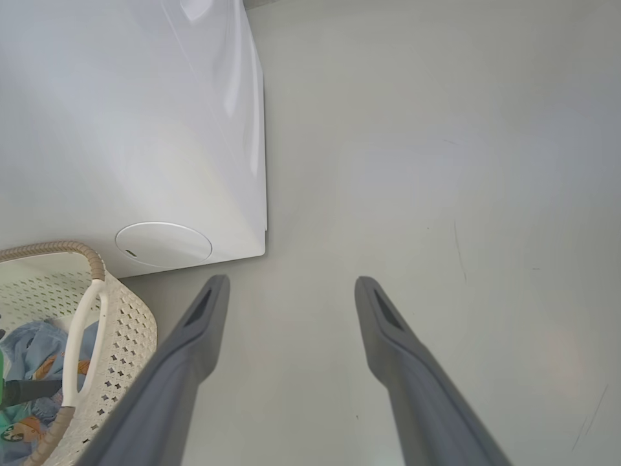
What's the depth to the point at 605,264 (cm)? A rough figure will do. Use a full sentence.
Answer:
Measured from the camera, the point at 605,264 is 33 cm away.
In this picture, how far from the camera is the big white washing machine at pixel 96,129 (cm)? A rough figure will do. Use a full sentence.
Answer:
In this image, the depth of the big white washing machine at pixel 96,129 is roughly 21 cm.
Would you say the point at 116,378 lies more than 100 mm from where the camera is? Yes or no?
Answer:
yes
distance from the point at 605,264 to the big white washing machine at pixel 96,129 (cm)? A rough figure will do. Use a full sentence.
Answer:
As the crow flies, the point at 605,264 to the big white washing machine at pixel 96,129 is 48 cm.
